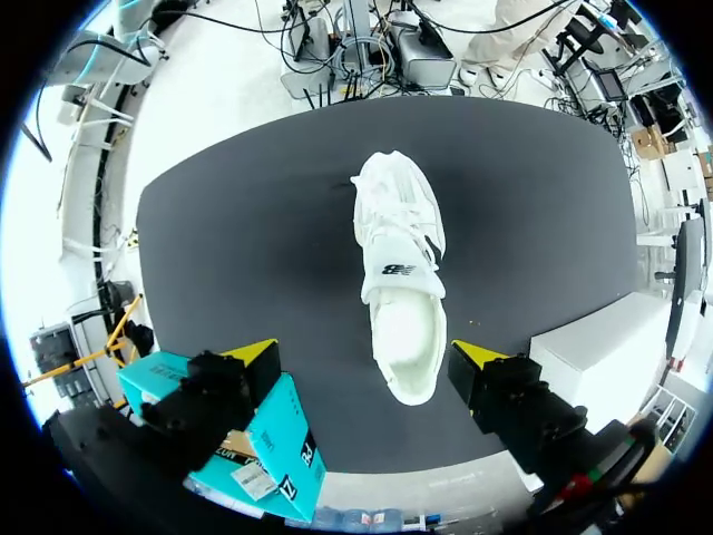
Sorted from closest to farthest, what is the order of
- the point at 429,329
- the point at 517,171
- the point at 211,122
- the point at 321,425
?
the point at 429,329, the point at 517,171, the point at 321,425, the point at 211,122

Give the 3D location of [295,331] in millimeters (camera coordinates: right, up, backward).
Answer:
(-104, -109, -334)

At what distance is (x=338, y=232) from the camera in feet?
1.038

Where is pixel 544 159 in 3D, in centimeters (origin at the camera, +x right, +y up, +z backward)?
(30.0, 16.6, -27.9)

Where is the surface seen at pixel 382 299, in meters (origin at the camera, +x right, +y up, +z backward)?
(0.016, -0.035, -0.208)

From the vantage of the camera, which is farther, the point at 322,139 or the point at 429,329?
the point at 322,139

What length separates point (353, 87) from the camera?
34.95 inches

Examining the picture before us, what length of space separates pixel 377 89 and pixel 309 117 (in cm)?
80.8

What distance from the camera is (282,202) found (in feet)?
1.051

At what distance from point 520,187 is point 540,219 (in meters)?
0.060

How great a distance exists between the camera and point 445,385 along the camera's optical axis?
0.320 m

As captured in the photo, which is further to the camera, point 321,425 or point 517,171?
point 321,425

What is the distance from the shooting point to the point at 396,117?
0.977 feet

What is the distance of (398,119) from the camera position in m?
0.298

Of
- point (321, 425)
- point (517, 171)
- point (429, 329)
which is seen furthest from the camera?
point (321, 425)

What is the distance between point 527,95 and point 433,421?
1.702 metres

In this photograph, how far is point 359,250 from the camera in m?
0.316

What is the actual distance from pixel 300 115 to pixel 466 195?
28.0cm

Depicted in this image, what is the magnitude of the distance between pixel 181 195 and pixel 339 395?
1.530 feet

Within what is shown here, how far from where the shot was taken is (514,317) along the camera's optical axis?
0.303m

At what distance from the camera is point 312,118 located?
12.13 inches

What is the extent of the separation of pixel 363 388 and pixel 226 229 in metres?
0.337
